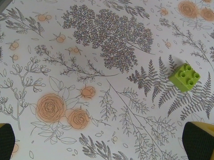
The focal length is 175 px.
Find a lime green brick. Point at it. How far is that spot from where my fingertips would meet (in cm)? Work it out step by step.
Where the fingertips would meet: pixel (97, 130), depth ≈ 9.4 cm
Lime green brick: pixel (184, 76), depth ≈ 25.7 cm
Forward = object depth - fingertip depth = 25.7 - 9.4 = 16.3 cm
Right of the fingertips ≈ 13.2 cm
Down from the fingertips ≈ -2.0 cm
Total distance = √(forward² + right² + down²) = √(16.3² + 13.2² + (-2.0)²) = 21.1 cm
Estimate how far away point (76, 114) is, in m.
0.240
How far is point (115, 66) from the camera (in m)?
0.271
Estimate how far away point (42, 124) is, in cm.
23.0
